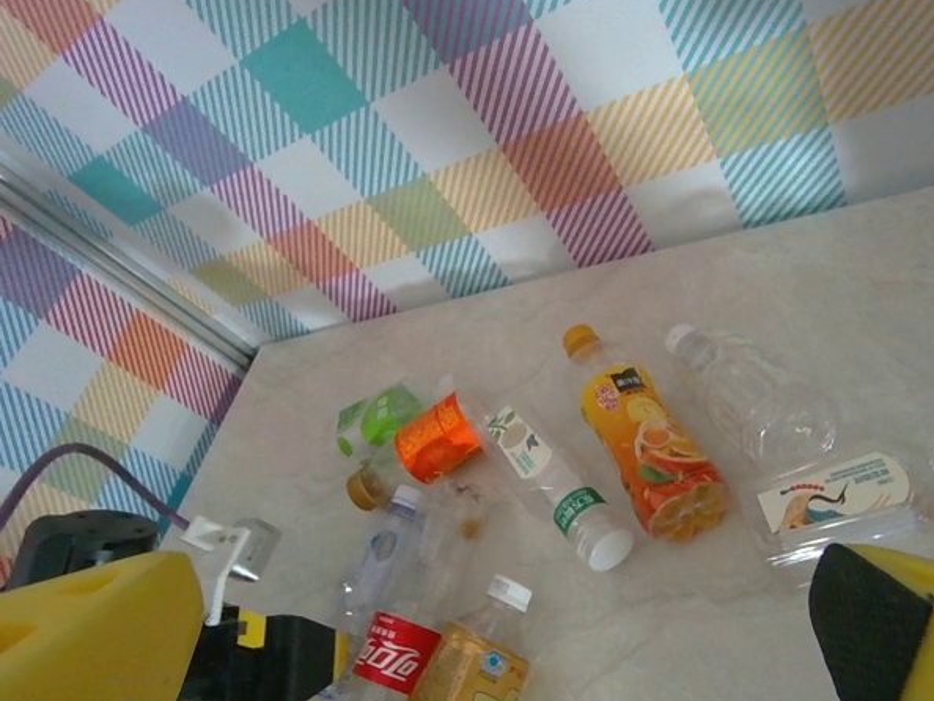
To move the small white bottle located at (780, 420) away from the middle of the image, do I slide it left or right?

right

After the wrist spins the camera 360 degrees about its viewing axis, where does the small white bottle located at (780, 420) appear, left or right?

right

